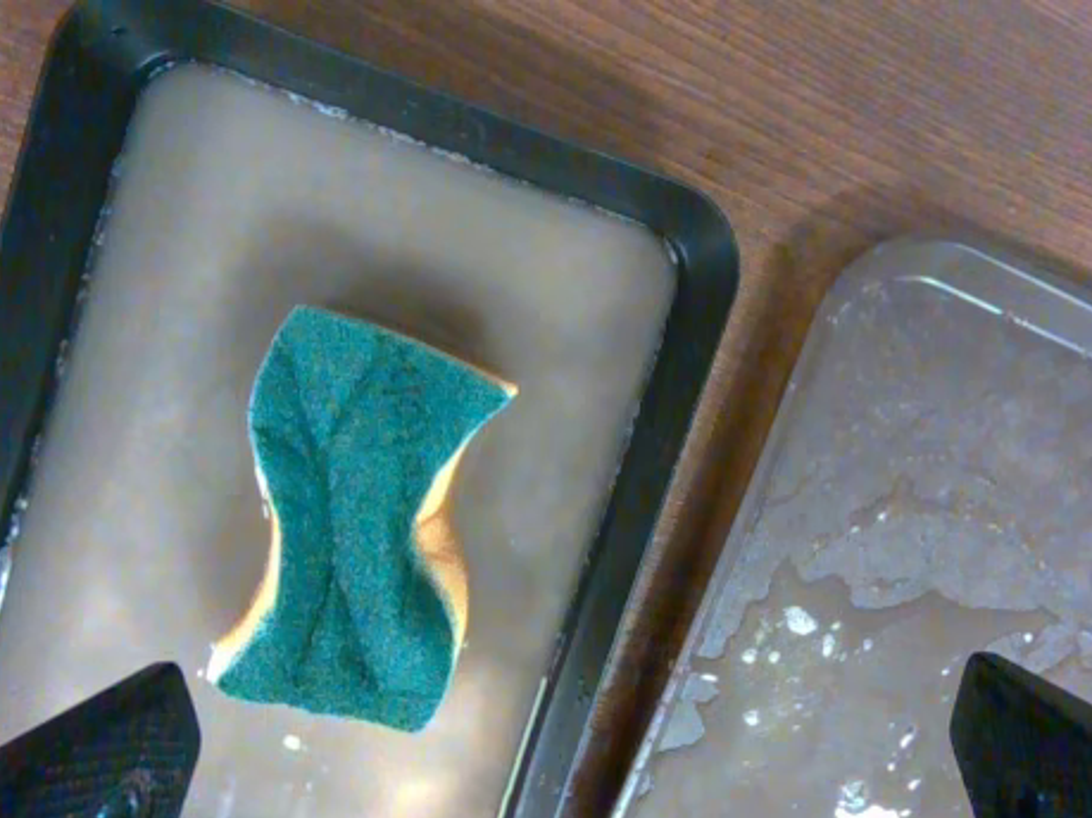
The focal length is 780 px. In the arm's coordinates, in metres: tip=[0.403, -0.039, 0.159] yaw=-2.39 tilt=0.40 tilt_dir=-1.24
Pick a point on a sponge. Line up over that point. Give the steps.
Sponge: at (369, 407)
Where the gripper would land: (491, 487)
Error right in the picture ≈ -0.036 m
Error up in the picture ≈ 0.028 m
Picture right, in the arm's axes = (cos(yaw), sin(yaw)) = (cos(-2.39), sin(-2.39)) = (-0.731, -0.683)
Picture up, in the arm's axes = (-sin(yaw), cos(yaw)) = (0.683, -0.731)
Move = error right × picture right + error up × picture up = -0.036 × (-0.731, -0.683) + 0.028 × (0.683, -0.731) = (0.045, 0.004) m
Target = tip + move = (0.403, -0.039) + (0.045, 0.004) = (0.448, -0.035) m
Distance to move = √(0.045² + 0.004²) = 0.045 m
Lined up before moving (within 0.02 m)? 0.045 ≥ 0.02, so no
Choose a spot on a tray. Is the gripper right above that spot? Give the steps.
Tray: at (127, 36)
Where the gripper would land: (491, 487)
Error right in the picture ≈ -0.098 m
Error up in the picture ≈ 0.128 m
Picture right, in the arm's axes = (cos(yaw), sin(yaw)) = (cos(-2.39), sin(-2.39)) = (-0.731, -0.683)
Picture up, in the arm's axes = (-sin(yaw), cos(yaw)) = (0.683, -0.731)
Move = error right × picture right + error up × picture up = -0.098 × (-0.731, -0.683) + 0.128 × (0.683, -0.731) = (0.159, -0.027) m
Target = tip + move = (0.403, -0.039) + (0.159, -0.027) = (0.562, -0.066) m
Distance to move = √(0.159² + (-0.027)²) = 0.161 m
Lined up (within 0.02 m)? 0.161 ≥ 0.02, so no
